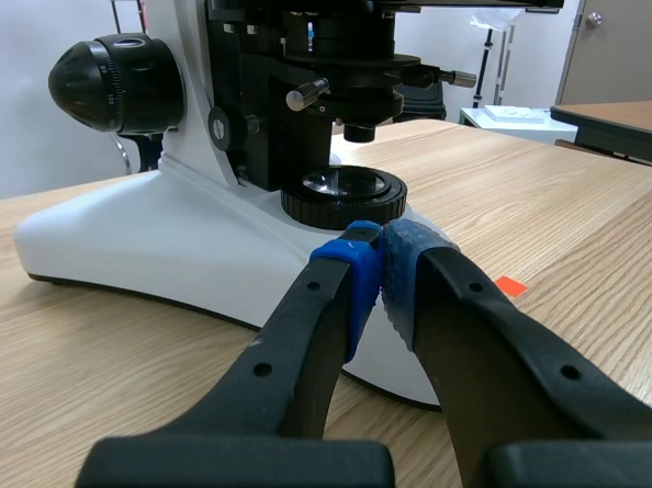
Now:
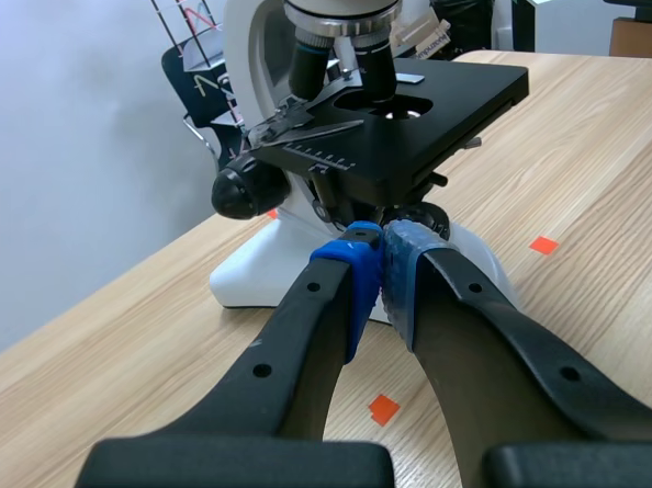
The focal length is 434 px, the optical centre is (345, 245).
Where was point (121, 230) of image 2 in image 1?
out of view
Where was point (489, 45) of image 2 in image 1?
hidden
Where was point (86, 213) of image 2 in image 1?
out of view
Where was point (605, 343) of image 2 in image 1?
hidden
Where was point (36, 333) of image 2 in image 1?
out of view
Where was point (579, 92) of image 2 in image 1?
[538, 165]
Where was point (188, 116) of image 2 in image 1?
hidden
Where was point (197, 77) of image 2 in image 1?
hidden
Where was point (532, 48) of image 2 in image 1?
hidden
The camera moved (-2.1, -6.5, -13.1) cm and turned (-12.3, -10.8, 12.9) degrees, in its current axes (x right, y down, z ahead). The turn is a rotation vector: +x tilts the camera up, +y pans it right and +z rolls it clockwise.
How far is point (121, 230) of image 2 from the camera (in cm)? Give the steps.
In image 1: out of view, so can't triangulate
Depth by eye ≈ 134.2 cm
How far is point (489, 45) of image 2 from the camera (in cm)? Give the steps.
In image 1: hidden, so can't triangulate
Depth by eye ≈ 219.1 cm
